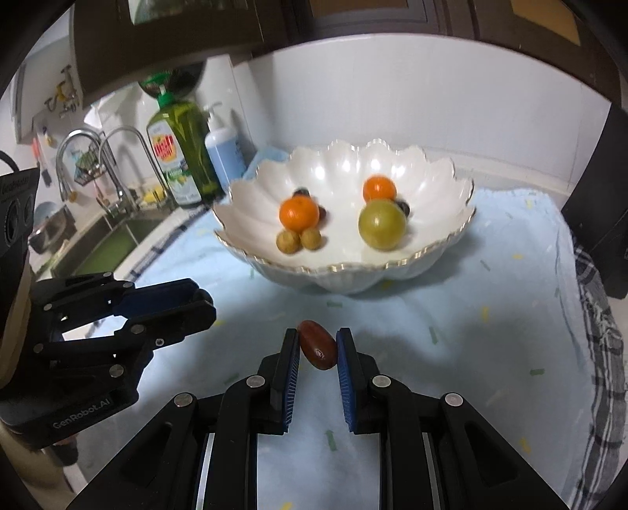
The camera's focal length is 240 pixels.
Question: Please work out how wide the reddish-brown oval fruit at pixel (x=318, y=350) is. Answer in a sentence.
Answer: The reddish-brown oval fruit at pixel (x=318, y=350) has a width of 0.017 meters.

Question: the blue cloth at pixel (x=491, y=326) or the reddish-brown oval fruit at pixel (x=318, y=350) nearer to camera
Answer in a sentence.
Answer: In the comparison between the blue cloth at pixel (x=491, y=326) and the reddish-brown oval fruit at pixel (x=318, y=350), the closer to the camera is the reddish-brown oval fruit.

